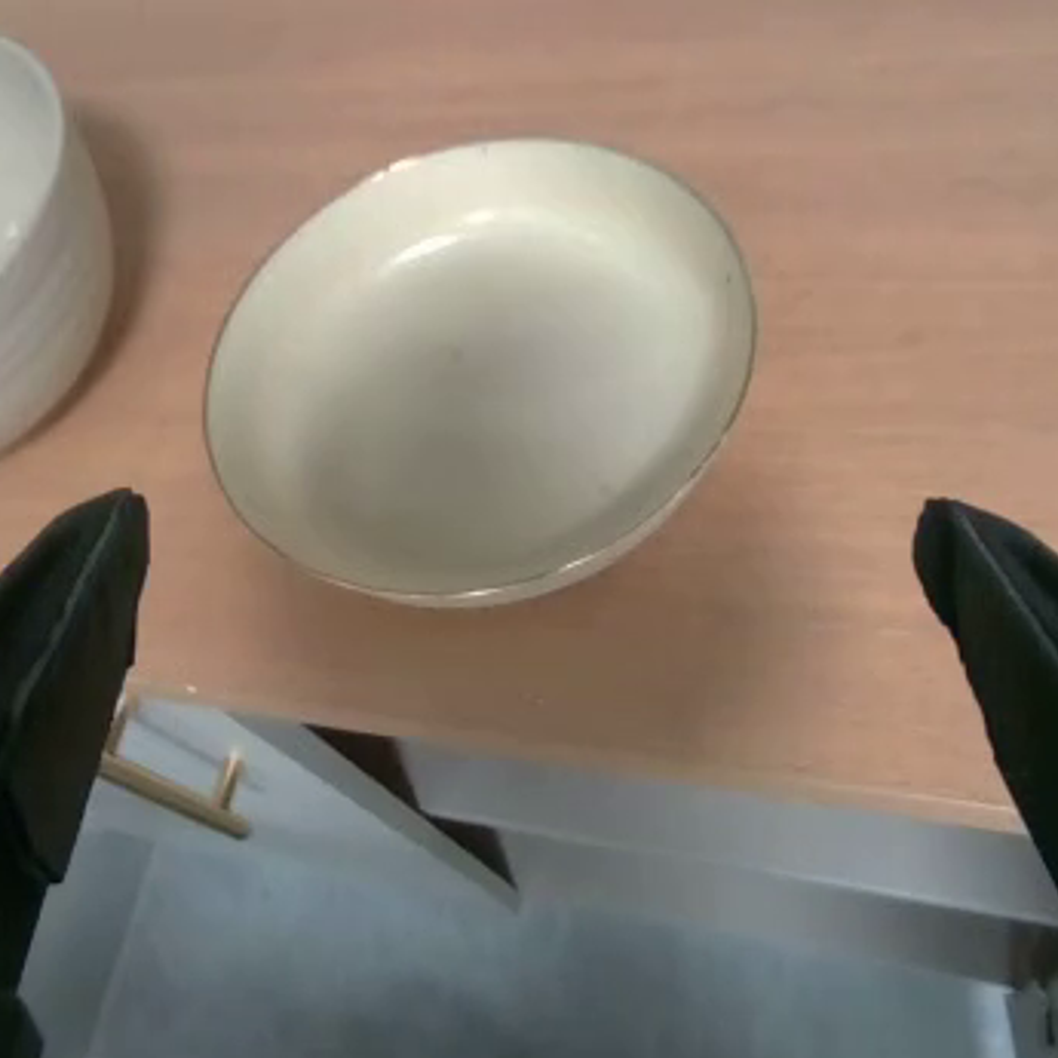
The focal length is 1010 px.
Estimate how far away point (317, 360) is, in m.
0.327
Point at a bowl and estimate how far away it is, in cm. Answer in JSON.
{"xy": [486, 341], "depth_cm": 31.8}
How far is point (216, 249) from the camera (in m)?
0.376
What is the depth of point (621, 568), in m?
0.268
